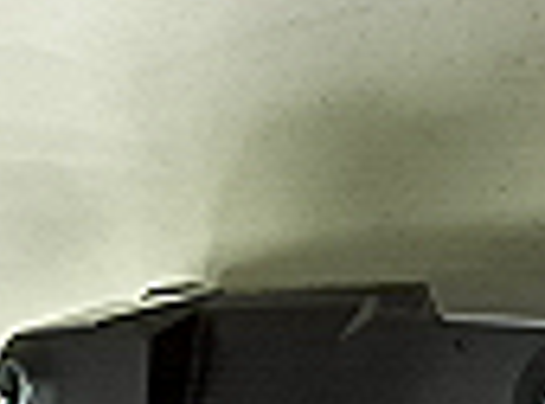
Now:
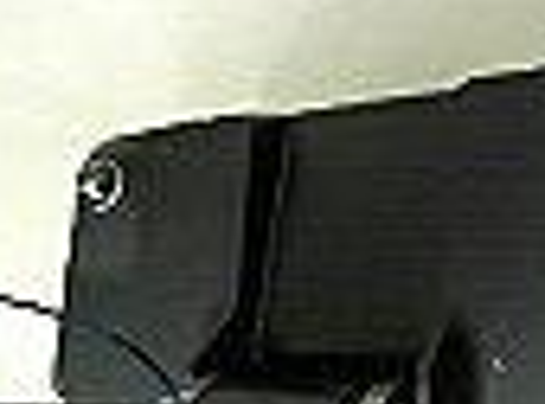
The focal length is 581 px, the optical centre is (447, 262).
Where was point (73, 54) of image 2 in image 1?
[34, 161]
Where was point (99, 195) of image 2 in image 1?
[8, 402]
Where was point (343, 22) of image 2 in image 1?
[289, 138]
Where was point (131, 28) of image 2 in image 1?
[85, 136]
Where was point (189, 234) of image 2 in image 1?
out of view
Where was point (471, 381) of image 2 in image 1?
out of view
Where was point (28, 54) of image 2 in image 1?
out of view
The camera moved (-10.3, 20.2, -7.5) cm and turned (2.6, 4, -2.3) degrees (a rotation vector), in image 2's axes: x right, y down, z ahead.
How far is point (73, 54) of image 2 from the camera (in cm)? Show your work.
Match in image 1: (34, 161)
Lens distortion: small
Without the rotation = (34, 161) rotated by (-2.6, -4, 2.3) degrees = (-23, 165)
Parallax in y = 165 - 54 = 111 px
Pixels from centre = 165 - 262 = -97 px
Depth = (focal length * move down - pixels from centre * move ahead) / parallax = (581 * 20.2 - (-97) * (-7.5)) / 111 = (11736.2 - 727.5) / 111 = 11008.7 / 111 = 99.2 cm
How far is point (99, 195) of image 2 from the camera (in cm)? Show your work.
Match in image 1: (8, 402)
Lens distortion: small
Without the rotation = (8, 402) rotated by (-2.6, -4, 2.3) degrees = (-72, 419)
Parallax in y = 419 - 195 = 224 px
Pixels from centre = 419 - 262 = 157 px
Depth = (focal length * move down - pixels from centre * move ahead) / parallax = (581 * 20.2 - 157 * (-7.5)) / 224 = (11736.2 - (-1177.5)) / 224 = 12913.7 / 224 = 57.7 cm
